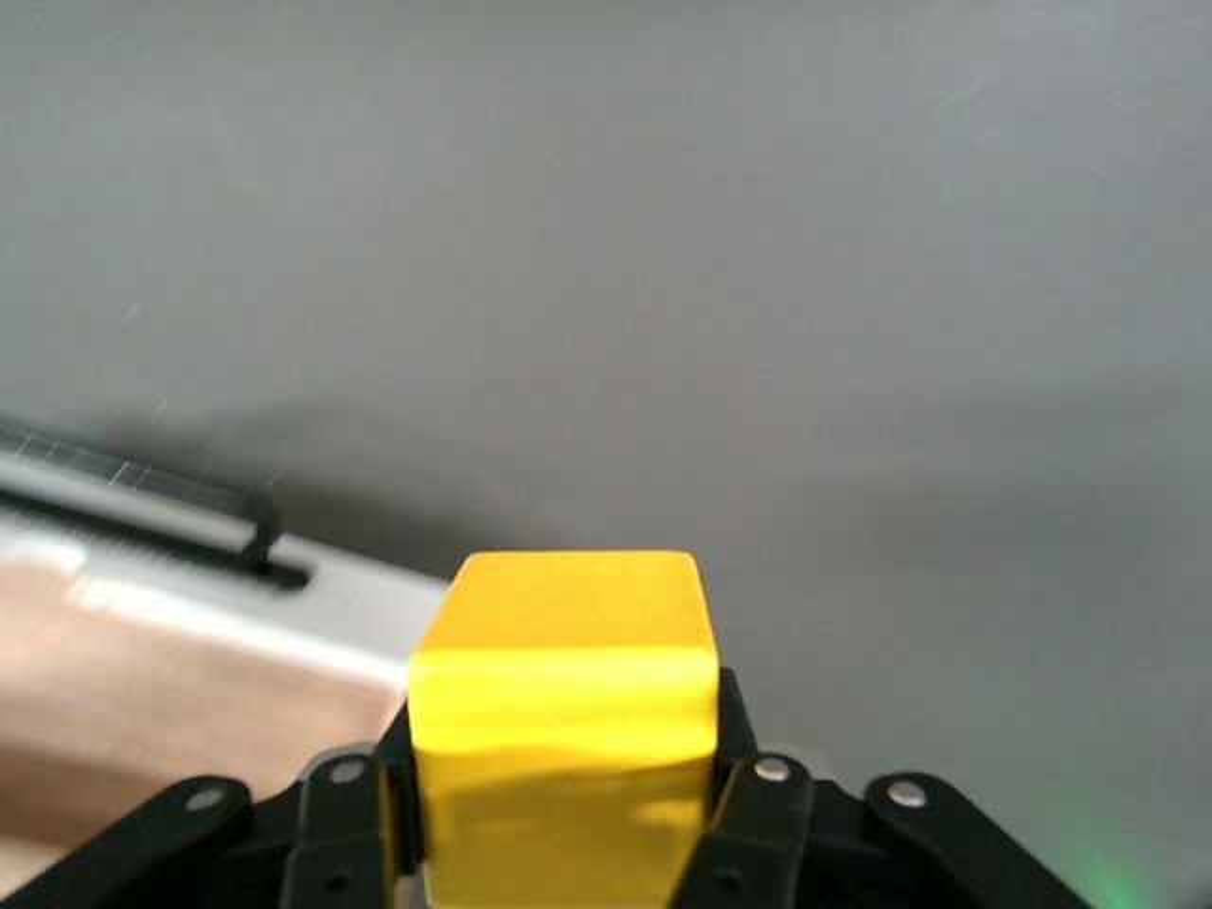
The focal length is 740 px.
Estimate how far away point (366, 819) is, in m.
0.102
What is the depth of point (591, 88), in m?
0.406
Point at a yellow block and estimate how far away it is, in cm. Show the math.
Position in the image: (565, 667)
Edges: (413, 731), (715, 728)
Size in pixels = √((715 − 413)² + (731 − 728)²) = 302 px
True size ≈ 4.9 cm
Depth = focal length × true size ÷ size in pixels = 740 × 4.9 ÷ 302 = 12.0 cm
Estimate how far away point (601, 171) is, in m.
0.418
